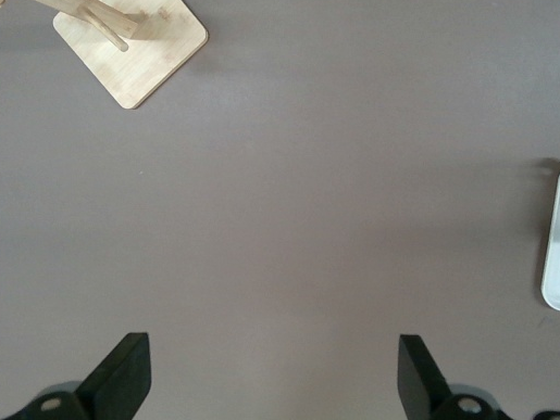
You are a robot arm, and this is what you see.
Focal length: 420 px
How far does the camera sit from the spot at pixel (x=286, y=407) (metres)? About 0.676 m
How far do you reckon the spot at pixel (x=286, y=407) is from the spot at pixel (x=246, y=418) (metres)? About 0.070 m
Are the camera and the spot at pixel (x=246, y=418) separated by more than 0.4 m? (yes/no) Yes
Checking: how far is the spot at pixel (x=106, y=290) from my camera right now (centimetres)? About 67.1 cm
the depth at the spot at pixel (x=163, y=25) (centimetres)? About 56.8 cm
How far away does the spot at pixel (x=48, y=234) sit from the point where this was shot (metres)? About 0.664 m
